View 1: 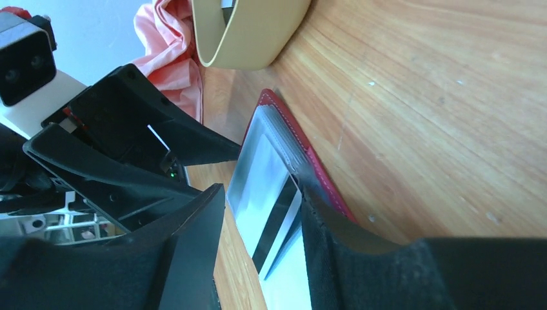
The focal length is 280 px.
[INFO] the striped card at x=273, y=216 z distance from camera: 17 cm.
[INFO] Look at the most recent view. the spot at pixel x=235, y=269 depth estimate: 26 cm.
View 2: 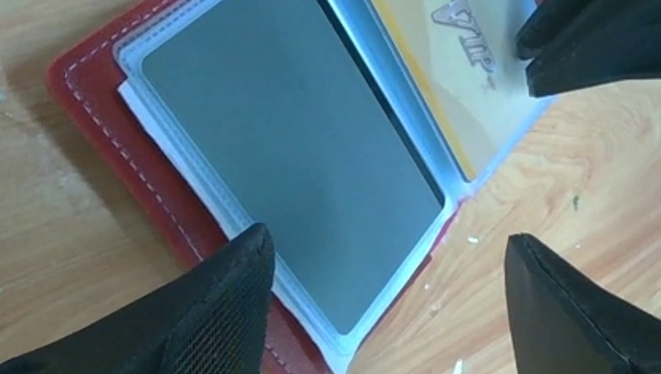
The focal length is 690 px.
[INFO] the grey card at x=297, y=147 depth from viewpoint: 17 cm.
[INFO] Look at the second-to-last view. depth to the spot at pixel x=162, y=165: 25 cm.
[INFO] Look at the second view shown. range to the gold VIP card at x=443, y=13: 20 cm.
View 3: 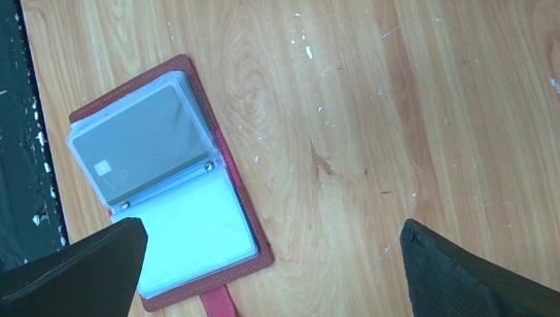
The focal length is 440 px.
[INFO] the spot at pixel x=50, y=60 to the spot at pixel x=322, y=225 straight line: 24 cm.
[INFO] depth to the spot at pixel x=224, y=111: 31 cm.
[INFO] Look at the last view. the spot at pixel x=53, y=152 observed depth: 34 cm.
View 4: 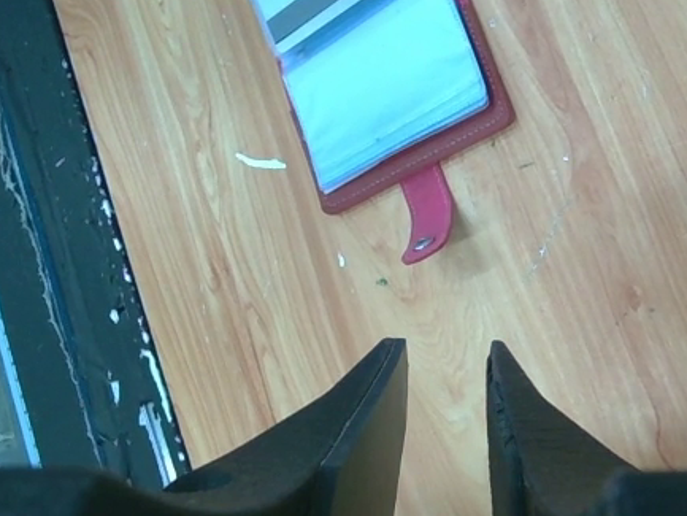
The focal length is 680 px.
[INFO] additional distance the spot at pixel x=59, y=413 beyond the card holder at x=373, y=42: 14 cm.
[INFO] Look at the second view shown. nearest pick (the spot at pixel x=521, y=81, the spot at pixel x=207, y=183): The spot at pixel x=207, y=183.
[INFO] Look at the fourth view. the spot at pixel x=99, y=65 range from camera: 44 cm.
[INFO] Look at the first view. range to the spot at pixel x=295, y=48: 17 cm.
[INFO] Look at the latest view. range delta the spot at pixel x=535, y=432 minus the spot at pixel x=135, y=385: -33 cm.
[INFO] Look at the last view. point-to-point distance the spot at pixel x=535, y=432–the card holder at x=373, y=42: 26 cm.
